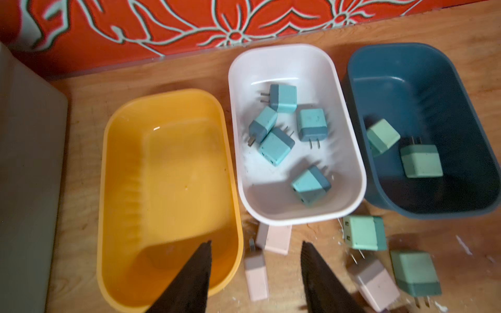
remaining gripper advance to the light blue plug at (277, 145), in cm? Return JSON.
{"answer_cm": 18.2}
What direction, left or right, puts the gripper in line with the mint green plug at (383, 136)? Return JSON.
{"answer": "right"}
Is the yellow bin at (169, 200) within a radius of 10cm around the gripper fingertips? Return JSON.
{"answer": false}
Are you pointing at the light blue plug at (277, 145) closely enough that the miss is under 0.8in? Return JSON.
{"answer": false}
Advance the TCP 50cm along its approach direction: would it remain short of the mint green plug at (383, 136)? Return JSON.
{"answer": false}
